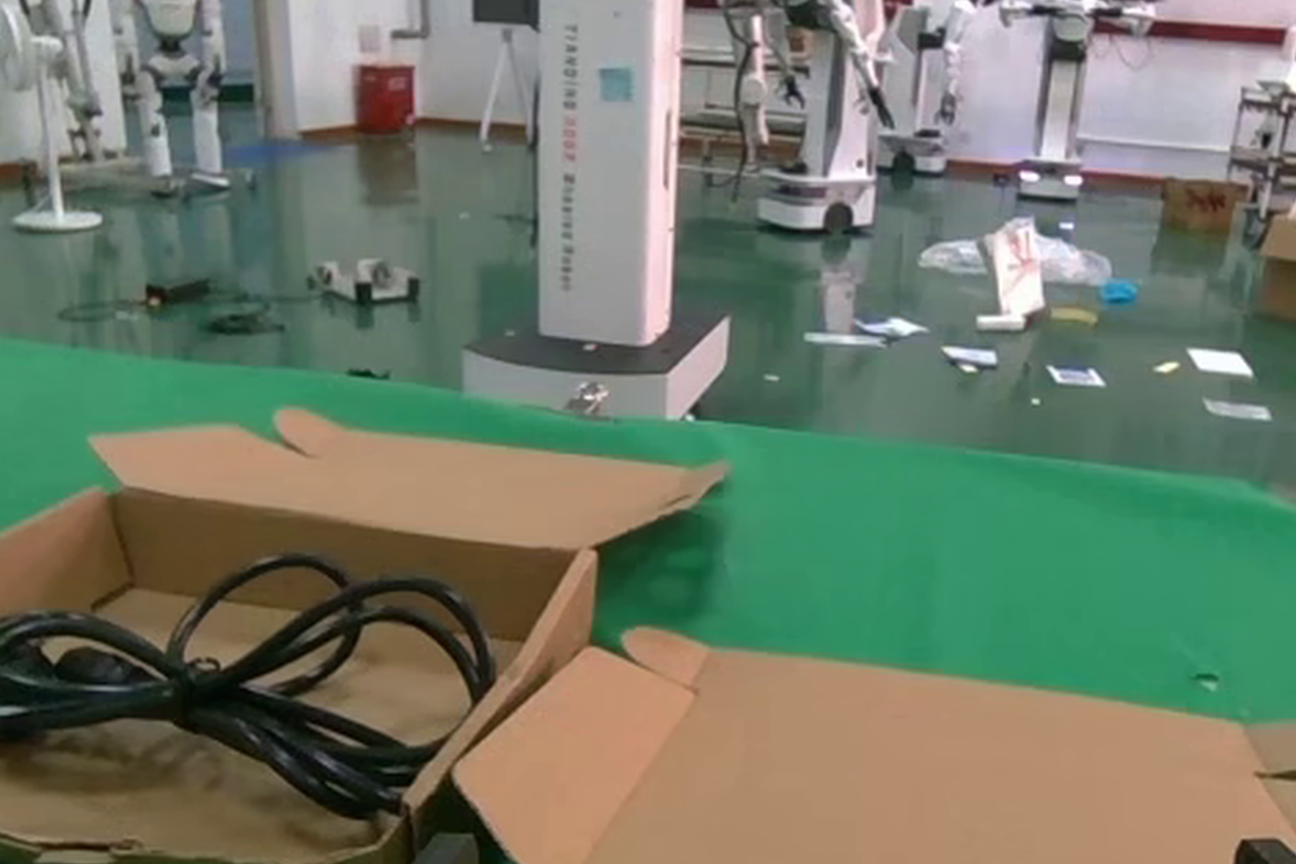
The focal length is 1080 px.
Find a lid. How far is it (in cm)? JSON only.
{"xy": [416, 485], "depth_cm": 64.1}
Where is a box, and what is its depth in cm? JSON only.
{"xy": [141, 807], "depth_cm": 38.9}
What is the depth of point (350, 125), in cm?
679.7
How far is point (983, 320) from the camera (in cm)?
420.5
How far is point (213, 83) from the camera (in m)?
5.87
